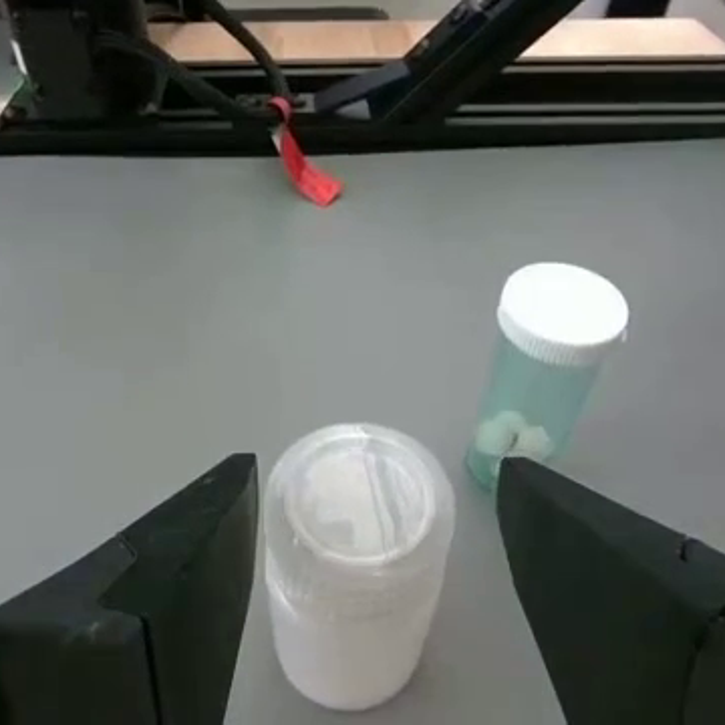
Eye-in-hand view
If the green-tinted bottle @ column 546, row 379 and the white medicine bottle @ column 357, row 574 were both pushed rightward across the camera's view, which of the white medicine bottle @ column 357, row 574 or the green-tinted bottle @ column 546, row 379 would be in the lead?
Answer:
the green-tinted bottle
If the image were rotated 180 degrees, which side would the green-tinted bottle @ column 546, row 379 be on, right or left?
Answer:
left
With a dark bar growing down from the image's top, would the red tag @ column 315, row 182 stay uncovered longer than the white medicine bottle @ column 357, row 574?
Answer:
no
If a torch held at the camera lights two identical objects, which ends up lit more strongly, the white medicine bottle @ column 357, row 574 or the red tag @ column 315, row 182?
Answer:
the white medicine bottle
